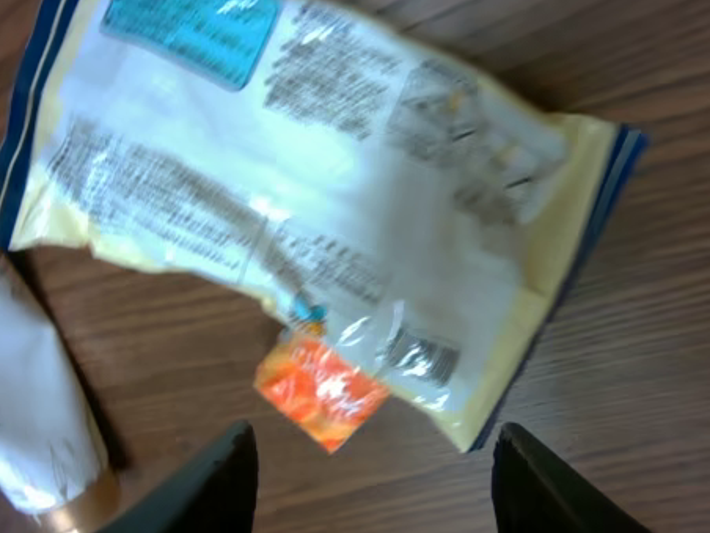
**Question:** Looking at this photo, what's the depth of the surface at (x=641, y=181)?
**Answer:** 0.188 meters

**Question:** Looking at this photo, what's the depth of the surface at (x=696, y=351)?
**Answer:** 0.212 meters

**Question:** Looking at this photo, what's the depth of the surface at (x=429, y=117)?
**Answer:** 0.159 meters

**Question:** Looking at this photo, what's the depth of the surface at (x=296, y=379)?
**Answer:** 0.233 meters

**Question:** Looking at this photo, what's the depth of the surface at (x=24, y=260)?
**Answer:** 0.274 meters

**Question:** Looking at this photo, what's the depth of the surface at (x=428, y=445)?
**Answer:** 0.267 meters

